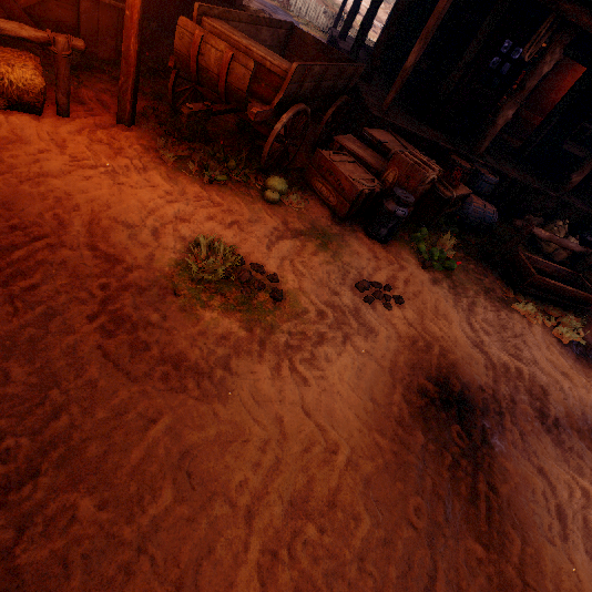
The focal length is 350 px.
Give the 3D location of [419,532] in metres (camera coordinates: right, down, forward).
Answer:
(0.92, 1.75, 2.76)

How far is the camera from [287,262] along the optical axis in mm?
4241

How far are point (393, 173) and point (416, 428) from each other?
374 cm

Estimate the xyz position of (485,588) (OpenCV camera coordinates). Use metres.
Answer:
(1.35, 2.09, 2.69)

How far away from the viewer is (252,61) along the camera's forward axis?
388 centimetres

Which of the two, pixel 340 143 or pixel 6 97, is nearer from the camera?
pixel 6 97

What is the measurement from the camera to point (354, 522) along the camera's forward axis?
260 centimetres

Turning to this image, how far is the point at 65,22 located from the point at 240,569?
7.52 meters

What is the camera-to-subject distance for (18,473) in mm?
2032

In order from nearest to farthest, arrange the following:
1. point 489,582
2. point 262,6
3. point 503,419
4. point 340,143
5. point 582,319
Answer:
point 489,582 → point 503,419 → point 340,143 → point 582,319 → point 262,6

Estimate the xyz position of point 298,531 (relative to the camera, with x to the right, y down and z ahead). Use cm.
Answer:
(2, 155, 243)

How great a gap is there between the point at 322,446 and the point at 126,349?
67.1 inches

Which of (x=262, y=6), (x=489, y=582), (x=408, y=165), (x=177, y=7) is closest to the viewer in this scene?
(x=489, y=582)

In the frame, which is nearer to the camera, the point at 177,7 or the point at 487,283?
the point at 487,283

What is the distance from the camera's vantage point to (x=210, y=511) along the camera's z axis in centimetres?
228

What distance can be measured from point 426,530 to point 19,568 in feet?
8.49

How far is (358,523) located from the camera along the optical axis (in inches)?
103

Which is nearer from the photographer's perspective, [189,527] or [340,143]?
[189,527]

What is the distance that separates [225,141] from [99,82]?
2.15m

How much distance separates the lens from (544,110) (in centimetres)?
1133

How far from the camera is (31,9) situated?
5.04 m

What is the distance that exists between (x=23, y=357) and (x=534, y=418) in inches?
196

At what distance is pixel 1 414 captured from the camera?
2174mm
